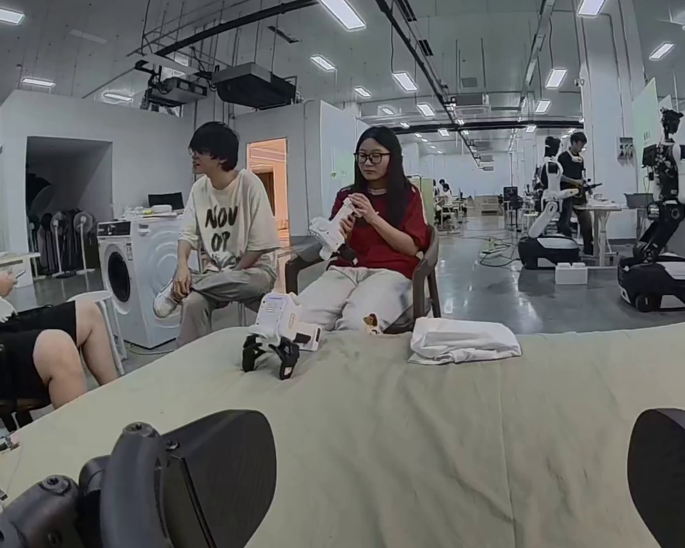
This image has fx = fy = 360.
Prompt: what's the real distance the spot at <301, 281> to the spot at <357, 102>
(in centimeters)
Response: About 708.0 centimeters, straight-line.

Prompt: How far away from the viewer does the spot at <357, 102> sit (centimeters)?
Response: Depth: 752.3 centimeters.

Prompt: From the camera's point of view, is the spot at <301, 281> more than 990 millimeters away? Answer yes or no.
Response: yes

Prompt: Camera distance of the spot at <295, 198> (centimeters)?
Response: The camera is 715.4 centimeters from the spot at <295, 198>.

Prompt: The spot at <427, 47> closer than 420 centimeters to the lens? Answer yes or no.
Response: no

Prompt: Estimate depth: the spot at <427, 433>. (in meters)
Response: Depth: 0.542 meters.

